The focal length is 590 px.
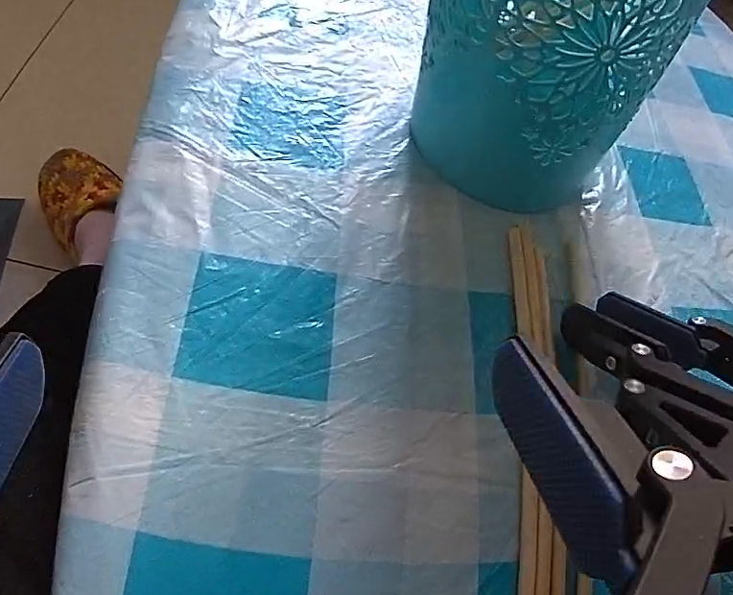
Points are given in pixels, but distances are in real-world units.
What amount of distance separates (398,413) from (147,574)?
101 mm

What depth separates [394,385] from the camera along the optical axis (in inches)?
8.51

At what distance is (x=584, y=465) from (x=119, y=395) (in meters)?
0.154

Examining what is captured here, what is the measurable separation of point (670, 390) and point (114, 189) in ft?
1.993

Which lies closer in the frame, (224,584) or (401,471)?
(224,584)

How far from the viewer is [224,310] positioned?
0.709ft

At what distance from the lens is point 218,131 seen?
0.263 m

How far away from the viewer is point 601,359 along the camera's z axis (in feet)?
0.681

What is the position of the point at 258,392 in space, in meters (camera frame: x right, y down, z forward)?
(-0.036, 0.034, 0.202)

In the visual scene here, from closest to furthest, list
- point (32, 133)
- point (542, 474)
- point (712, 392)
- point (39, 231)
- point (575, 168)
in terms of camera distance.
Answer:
point (542, 474) → point (712, 392) → point (575, 168) → point (39, 231) → point (32, 133)

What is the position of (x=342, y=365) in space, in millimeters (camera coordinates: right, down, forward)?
(-8, 25, 216)

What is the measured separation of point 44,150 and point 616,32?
2.651ft

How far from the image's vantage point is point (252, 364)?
20.8 cm

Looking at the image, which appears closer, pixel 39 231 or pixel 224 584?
pixel 224 584

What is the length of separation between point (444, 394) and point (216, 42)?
0.727 feet

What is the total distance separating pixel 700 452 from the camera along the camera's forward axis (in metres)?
0.132

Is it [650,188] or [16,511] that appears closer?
[16,511]

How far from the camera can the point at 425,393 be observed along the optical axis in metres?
0.217

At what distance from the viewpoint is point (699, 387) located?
0.160 m

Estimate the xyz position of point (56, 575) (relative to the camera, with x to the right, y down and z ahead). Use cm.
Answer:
(-8.9, 9.2, 15.1)

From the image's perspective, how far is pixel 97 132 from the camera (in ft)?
2.589

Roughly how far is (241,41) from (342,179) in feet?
0.365

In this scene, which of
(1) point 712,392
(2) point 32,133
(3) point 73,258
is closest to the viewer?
(1) point 712,392
